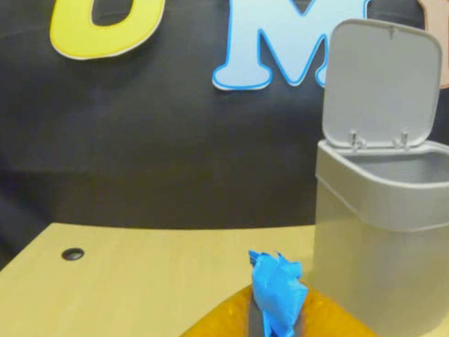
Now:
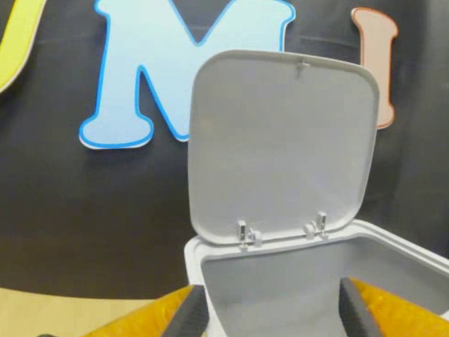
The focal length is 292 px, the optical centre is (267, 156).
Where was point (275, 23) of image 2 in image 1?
[358, 1]
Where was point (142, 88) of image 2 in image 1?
[262, 45]
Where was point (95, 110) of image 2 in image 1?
[225, 61]
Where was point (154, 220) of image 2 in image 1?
[266, 152]
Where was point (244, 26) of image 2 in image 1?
[336, 3]
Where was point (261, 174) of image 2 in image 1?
[369, 100]
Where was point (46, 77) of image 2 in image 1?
[170, 36]
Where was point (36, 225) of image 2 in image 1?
[159, 157]
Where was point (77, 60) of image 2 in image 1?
[204, 24]
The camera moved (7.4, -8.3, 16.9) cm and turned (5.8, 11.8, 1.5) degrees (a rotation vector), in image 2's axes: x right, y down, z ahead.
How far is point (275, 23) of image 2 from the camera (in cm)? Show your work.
In image 1: (358, 1)
Lens distortion: too large to triangulate
Depth by eye ≈ 58.3 cm
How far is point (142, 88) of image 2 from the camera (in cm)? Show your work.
In image 1: (262, 45)
Lens distortion: too large to triangulate
Depth by eye ≈ 49.7 cm
